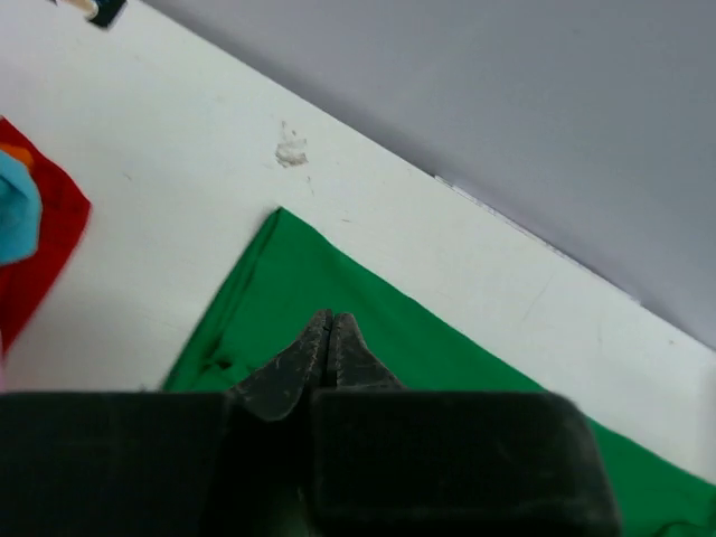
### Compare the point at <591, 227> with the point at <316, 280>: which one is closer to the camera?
point at <316, 280>

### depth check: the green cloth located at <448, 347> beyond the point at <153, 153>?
Yes.

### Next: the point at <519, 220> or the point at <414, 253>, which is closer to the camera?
point at <414, 253>

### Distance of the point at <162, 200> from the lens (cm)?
30.4

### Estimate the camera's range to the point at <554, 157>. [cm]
35.0

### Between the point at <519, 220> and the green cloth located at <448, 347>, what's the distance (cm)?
16.3

